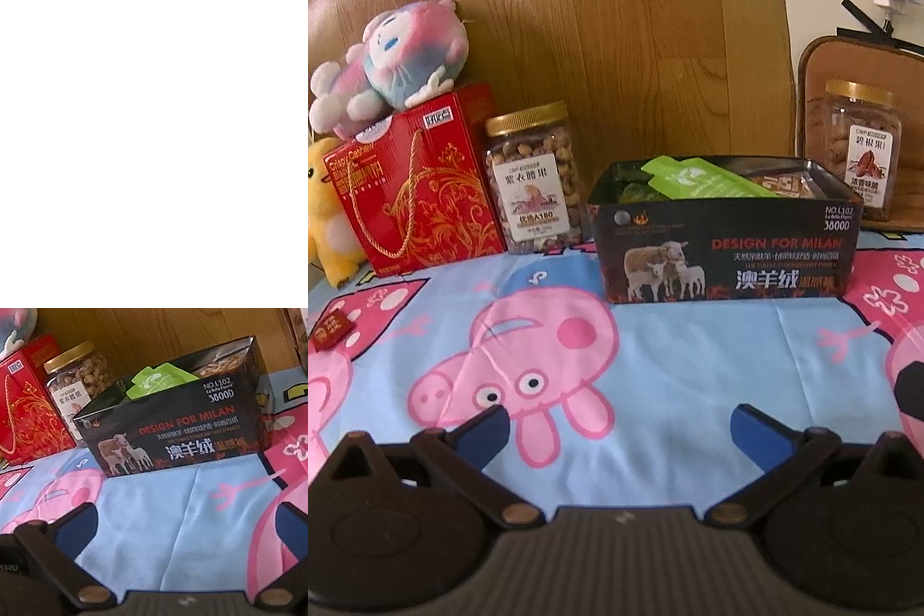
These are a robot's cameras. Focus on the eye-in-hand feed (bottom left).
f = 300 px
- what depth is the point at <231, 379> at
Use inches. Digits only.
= 9.4
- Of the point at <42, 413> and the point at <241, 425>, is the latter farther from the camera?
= No
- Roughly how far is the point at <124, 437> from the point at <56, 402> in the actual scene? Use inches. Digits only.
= 7.8
